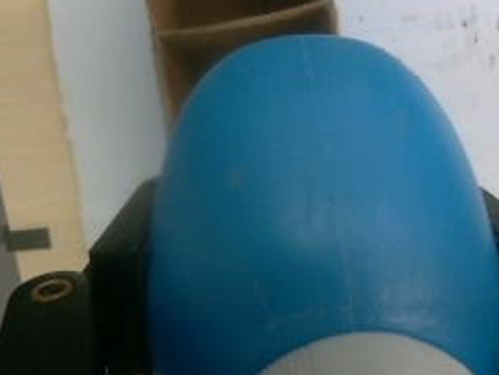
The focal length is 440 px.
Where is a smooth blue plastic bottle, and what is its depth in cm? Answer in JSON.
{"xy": [324, 239], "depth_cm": 6.7}
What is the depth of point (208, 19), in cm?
38.9
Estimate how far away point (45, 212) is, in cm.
43.5
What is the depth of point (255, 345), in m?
0.062
